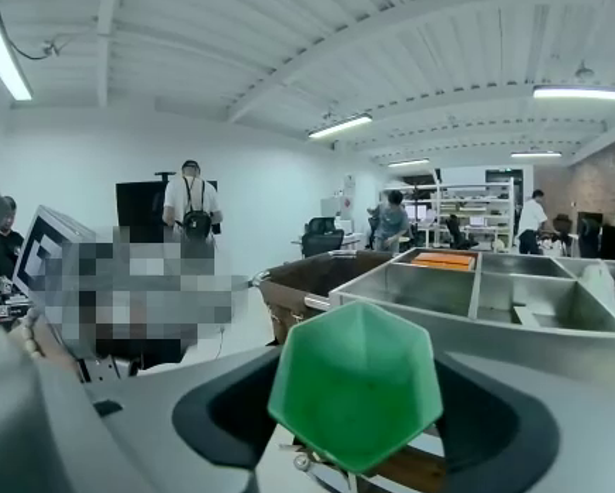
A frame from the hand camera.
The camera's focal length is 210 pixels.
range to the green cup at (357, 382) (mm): 96
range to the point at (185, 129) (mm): 2848
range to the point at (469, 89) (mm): 1880
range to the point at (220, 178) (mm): 3269
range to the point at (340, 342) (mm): 99
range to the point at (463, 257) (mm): 441
